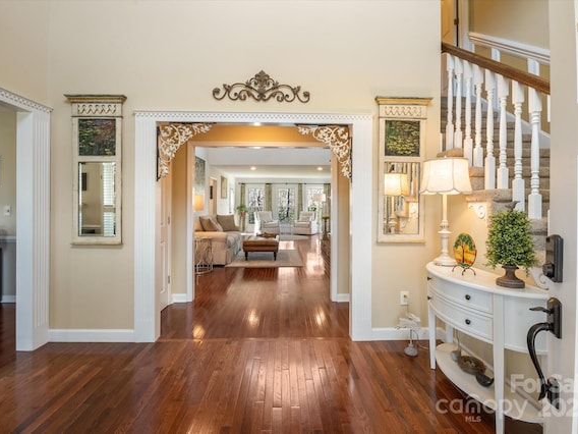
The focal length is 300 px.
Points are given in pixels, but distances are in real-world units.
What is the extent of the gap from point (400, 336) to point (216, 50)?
3237mm

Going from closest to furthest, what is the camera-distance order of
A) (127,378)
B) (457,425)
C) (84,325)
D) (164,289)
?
(457,425) < (127,378) < (84,325) < (164,289)

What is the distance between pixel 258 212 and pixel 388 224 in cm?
1100

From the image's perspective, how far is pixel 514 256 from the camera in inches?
62.6

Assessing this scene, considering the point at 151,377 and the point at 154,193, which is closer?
the point at 151,377

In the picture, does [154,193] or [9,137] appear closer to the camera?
[154,193]

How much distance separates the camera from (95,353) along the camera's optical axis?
2.62 metres

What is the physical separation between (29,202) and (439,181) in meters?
3.37

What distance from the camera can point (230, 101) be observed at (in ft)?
9.46

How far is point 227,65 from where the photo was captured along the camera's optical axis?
2.87 meters

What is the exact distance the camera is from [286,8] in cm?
286

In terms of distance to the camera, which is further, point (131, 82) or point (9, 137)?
point (9, 137)

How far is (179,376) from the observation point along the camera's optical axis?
7.38 feet

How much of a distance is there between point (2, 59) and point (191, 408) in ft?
9.74

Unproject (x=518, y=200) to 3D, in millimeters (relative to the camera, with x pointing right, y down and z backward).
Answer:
(1506, -110, -1974)

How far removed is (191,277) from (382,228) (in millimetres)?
2622

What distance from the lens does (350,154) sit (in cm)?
293

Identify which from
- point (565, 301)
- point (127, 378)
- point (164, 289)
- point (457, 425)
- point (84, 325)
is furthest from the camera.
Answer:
point (164, 289)

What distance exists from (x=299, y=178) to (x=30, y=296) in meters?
12.0

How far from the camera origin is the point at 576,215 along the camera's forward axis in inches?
31.5

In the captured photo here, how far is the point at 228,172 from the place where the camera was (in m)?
11.5

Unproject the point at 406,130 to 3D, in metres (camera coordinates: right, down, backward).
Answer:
(1.12, -0.82, -2.86)

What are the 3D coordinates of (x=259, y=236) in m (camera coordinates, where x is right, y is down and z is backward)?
(-0.73, 0.50, -7.61)
